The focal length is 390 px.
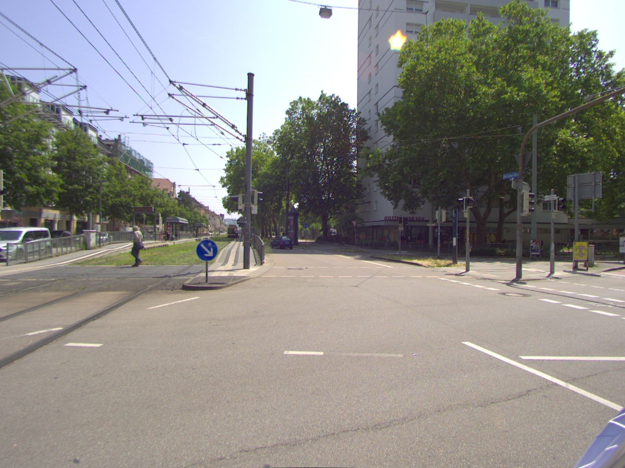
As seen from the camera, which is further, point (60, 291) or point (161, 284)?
point (161, 284)

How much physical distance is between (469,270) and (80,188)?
42.4m

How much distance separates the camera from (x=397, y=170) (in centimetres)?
3406

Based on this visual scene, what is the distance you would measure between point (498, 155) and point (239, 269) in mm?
23669

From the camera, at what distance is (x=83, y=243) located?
80.5ft

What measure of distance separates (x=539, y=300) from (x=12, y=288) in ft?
43.1

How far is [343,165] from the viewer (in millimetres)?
59662

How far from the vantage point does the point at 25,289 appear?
32.4 ft

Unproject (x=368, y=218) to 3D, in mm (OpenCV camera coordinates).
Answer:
(8613, -2300, 59158)

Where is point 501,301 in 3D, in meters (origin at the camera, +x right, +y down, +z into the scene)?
(4.19, 1.44, 8.64)

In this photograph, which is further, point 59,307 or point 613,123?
point 613,123

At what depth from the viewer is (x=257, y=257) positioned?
2155cm

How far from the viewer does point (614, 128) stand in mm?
29700

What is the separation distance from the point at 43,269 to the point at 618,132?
37.2 m

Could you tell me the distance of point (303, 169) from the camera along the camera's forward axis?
55407mm

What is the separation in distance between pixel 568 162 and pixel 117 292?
2792 centimetres

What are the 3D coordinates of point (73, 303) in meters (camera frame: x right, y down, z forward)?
(-4.95, 1.39, 8.02)

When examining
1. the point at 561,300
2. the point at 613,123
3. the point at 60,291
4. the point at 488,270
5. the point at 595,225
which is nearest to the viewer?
the point at 561,300

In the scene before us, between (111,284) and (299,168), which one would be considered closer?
(111,284)

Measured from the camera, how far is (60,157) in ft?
145

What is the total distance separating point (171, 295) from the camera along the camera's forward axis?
30.1 ft

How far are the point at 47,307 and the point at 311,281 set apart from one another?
681 centimetres

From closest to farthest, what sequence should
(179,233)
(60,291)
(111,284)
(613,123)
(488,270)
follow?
(60,291) → (111,284) → (488,270) → (613,123) → (179,233)
